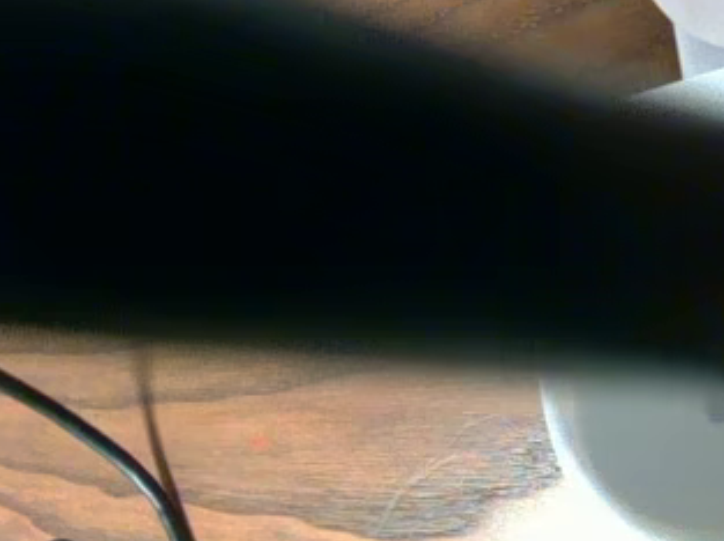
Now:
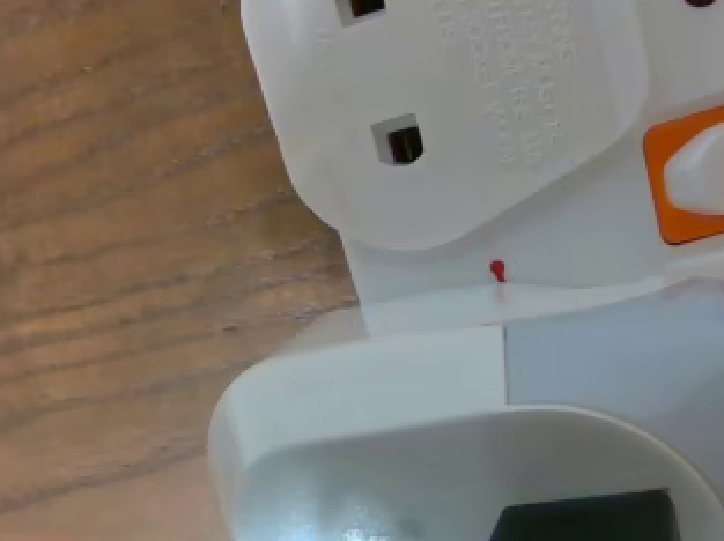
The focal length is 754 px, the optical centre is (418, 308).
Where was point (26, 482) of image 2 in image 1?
[302, 362]
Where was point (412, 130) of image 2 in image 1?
out of view
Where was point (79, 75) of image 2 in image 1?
out of view
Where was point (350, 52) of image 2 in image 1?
out of view
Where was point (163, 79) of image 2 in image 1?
out of view
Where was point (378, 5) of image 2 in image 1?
out of view
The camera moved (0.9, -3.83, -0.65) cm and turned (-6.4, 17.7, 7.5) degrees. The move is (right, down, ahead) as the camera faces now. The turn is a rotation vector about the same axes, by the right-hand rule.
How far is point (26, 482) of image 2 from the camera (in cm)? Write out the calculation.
In image 1: (302, 362)
Lens distortion: small
With the camera's turn undone = (302, 362) rotated by (6.4, -17.7, -7.5) degrees = (48, 311)
Shift in y = 311 − 482 = -171 px
Pixels from centre = 311 − 308 = 3 px
Depth = (focal length × move down − pixels from centre × move ahead) / shift = (754 × (-3.83) − 3 × (-0.65)) / (-171) = (-2887.82 − (-1.95)) / (-171) = -2885.87 / (-171) = 16.9 cm
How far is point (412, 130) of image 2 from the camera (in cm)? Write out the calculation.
In image 1: out of view, so can't triangulate
Estimated depth ≈ 9.9 cm
